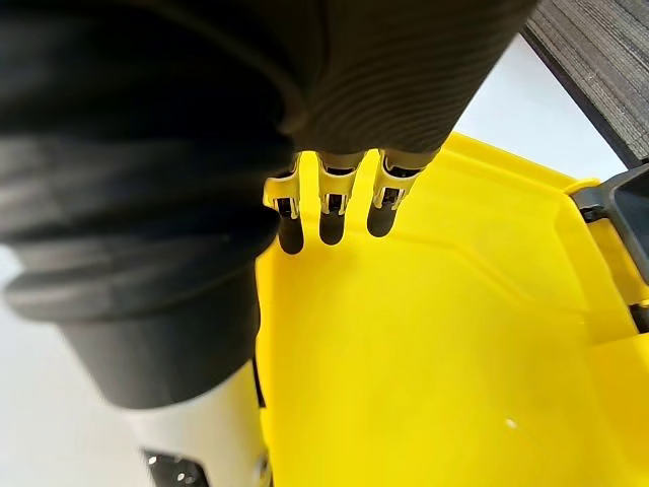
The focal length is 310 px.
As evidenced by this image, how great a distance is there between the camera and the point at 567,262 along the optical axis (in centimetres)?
28.2

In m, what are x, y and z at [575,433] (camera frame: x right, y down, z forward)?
(0.189, 0.129, 0.218)

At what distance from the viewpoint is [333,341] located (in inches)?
7.32

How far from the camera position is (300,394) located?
0.166m

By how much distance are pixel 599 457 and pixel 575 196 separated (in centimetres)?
22.2

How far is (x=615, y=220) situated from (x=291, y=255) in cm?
27.8

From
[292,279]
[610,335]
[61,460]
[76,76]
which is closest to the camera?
[76,76]

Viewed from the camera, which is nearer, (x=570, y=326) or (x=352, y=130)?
(x=352, y=130)

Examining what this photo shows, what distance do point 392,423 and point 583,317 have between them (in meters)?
0.213

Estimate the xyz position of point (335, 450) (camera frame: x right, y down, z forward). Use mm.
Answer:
(11, 103, 161)

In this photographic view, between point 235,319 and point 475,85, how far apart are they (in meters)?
0.072

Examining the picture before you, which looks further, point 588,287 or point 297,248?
point 588,287

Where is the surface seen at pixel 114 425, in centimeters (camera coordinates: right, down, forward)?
(-9.0, 7.7, 13.7)

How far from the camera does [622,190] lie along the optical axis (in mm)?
270

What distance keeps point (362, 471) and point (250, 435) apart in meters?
0.119

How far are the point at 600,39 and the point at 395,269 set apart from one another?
774mm

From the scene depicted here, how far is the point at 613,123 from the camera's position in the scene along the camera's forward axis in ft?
1.643

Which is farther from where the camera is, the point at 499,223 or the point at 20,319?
the point at 499,223

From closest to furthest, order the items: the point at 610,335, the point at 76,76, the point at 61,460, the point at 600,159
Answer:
the point at 76,76 < the point at 61,460 < the point at 610,335 < the point at 600,159

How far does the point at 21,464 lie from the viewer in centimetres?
12.0

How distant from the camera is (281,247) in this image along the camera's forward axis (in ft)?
0.570

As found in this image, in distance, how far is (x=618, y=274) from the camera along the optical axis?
0.250 m

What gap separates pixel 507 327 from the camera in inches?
9.35
